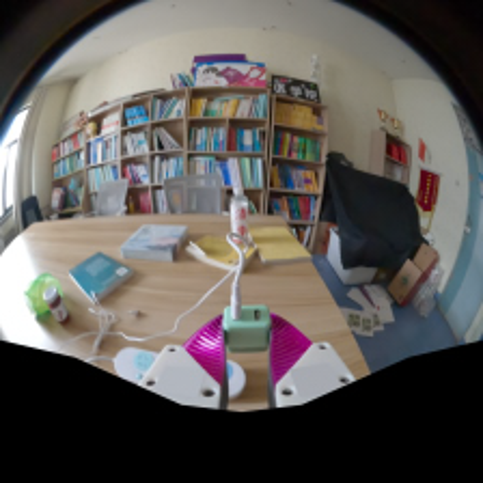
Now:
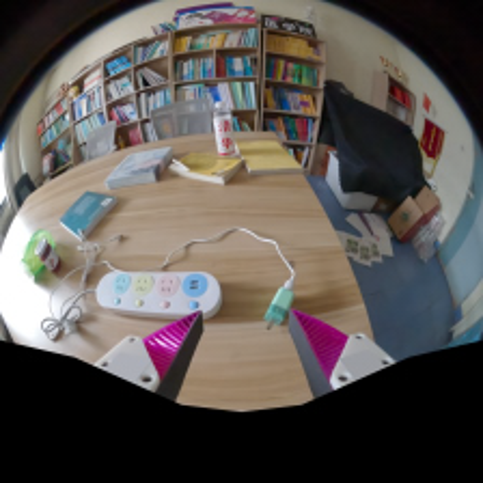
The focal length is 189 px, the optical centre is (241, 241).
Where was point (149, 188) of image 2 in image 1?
[166, 267]
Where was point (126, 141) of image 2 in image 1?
[136, 203]
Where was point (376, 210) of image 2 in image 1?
[376, 280]
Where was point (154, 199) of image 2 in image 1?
[171, 280]
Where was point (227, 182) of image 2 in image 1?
[242, 271]
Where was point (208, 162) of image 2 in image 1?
[223, 249]
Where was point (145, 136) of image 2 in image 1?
[155, 204]
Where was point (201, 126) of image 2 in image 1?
[210, 203]
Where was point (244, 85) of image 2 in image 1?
[253, 161]
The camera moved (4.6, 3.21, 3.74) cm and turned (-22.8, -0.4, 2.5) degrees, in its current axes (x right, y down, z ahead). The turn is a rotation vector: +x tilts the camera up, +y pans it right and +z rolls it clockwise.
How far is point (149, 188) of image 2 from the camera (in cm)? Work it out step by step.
Same point in image 1: (166, 267)
Lens distortion: too large to triangulate
Estimated depth ≈ 51.6 cm
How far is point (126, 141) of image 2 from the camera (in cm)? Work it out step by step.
Same point in image 1: (136, 203)
Lens distortion: too large to triangulate
Estimated depth ≈ 161.4 cm
